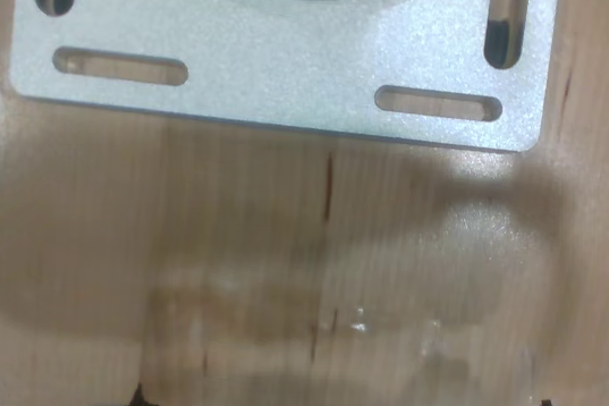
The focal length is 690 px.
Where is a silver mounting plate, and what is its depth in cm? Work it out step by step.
Position in the image: (280, 56)
Edge pixels: (13, 20), (547, 64)
Span in pixels = √((547 − 13)² + (64 − 20)²) = 536 px
Physical span ≈ 13.1 cm
Depth = focal length × physical span ÷ span in pixels = 690 × 13.1 ÷ 536 = 16.9 cm
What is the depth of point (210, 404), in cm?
18.6
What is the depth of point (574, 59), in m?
0.18
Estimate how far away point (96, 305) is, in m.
0.18
